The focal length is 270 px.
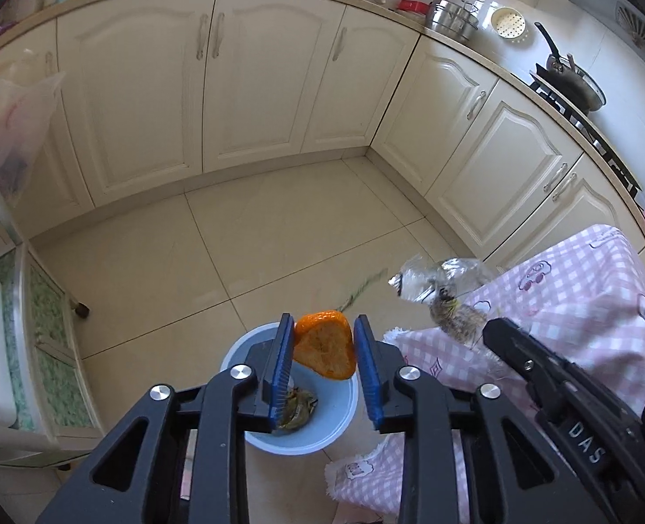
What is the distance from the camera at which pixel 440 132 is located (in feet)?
3.125

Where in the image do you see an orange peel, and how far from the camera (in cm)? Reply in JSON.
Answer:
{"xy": [323, 349], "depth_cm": 10.6}

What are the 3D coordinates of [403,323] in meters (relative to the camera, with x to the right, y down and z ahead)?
(0.267, 0.205, 0.852)

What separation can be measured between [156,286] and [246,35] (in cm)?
76.8

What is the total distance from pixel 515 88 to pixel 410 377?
3.456 feet

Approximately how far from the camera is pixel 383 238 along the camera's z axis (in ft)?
3.427

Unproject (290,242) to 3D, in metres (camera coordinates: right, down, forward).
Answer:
(-0.108, -0.065, 0.909)

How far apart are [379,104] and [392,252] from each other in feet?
2.224

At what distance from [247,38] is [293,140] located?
49.0 centimetres

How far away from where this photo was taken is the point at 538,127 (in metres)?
0.611

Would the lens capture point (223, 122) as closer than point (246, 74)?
No

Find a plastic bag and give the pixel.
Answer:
[11, 114]

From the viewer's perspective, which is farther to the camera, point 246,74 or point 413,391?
point 246,74

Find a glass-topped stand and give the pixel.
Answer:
[46,342]

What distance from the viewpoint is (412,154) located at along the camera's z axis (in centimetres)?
111.4

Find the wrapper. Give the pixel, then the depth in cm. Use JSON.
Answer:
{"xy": [444, 276], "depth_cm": 15.0}

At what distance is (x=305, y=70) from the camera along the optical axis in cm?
73.5

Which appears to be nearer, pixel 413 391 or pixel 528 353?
pixel 413 391

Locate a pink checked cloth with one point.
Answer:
(562, 302)

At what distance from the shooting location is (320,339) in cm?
10.6

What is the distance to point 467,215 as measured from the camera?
3.310 feet

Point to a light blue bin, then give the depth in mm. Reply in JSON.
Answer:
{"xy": [339, 407], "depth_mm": 460}

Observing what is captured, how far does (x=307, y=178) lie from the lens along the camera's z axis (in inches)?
44.15
